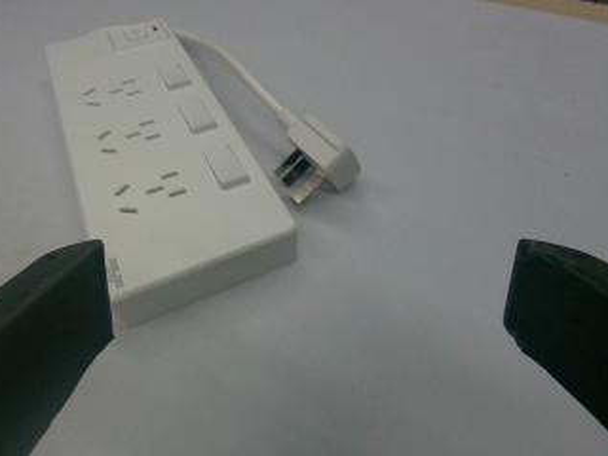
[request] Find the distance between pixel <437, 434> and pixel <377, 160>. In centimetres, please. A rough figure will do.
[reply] ~14 cm
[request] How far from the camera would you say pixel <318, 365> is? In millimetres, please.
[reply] Looks like 169 mm.
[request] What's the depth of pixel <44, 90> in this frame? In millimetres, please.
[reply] It's 274 mm away.
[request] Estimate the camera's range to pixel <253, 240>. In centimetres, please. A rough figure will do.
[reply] 18 cm.
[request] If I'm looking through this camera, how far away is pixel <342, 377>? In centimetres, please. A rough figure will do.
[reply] The camera is 17 cm from pixel <342, 377>.
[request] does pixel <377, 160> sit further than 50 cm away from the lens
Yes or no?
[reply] No.
